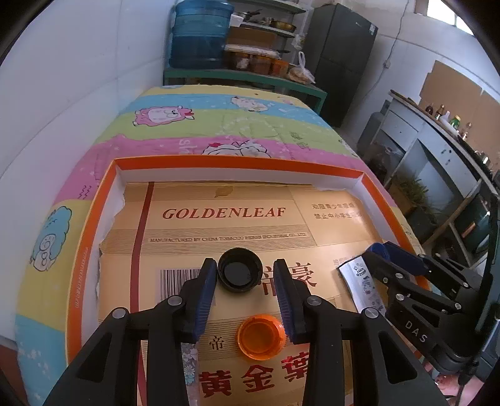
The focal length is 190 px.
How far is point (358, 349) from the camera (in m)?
0.05
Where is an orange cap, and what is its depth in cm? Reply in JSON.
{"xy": [261, 337], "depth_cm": 10.7}
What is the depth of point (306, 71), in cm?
77.4
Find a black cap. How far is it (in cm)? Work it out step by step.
Pixel: (238, 268)
Edge pixels: (240, 247), (240, 292)
Span in pixels = 292 - 247 = 45 px
Actual span: about 3.1 cm
Distance = focal length * actual span / span in pixels = 190 * 3.1 / 45 = 13.1 cm
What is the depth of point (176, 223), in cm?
15.5
